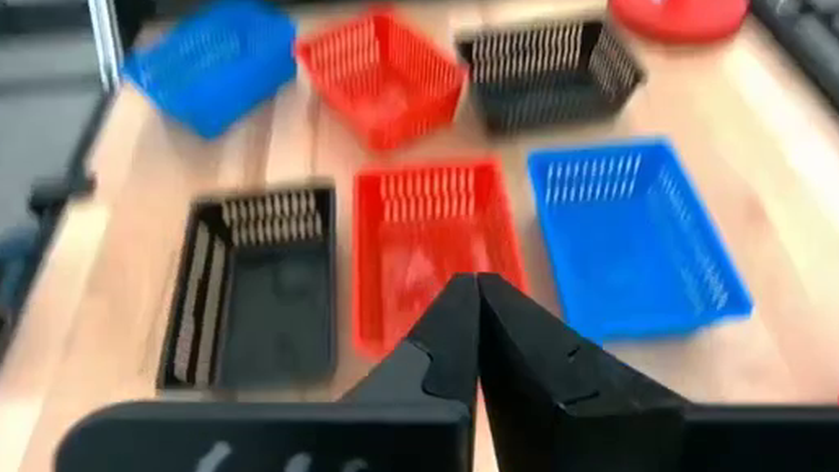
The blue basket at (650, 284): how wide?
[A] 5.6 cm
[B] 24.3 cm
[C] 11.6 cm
[C] 11.6 cm
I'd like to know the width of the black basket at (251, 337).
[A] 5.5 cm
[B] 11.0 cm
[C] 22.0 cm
[B] 11.0 cm
